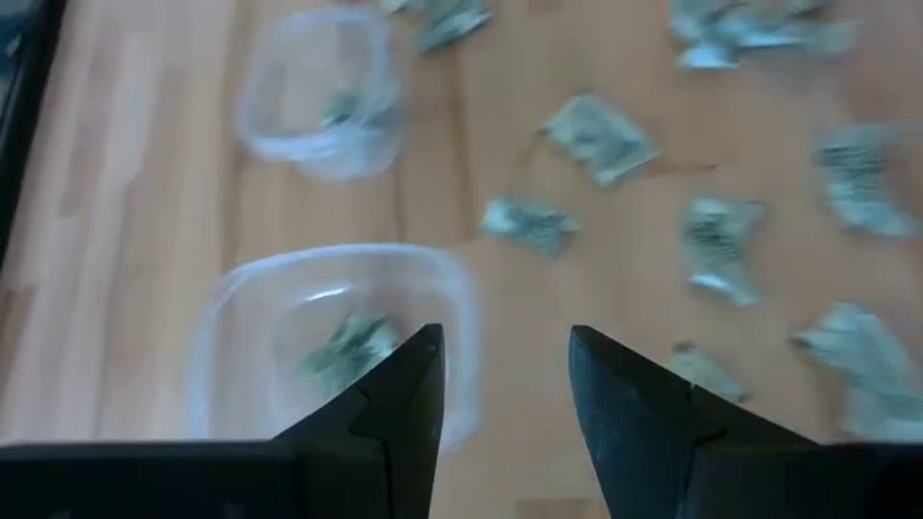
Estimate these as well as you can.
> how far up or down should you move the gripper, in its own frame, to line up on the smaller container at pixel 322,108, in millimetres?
Up by 47mm
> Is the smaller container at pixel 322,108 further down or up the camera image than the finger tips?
Up
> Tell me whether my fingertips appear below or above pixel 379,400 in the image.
Above
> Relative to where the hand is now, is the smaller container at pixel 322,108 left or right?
Left
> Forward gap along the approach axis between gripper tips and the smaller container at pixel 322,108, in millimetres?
234mm
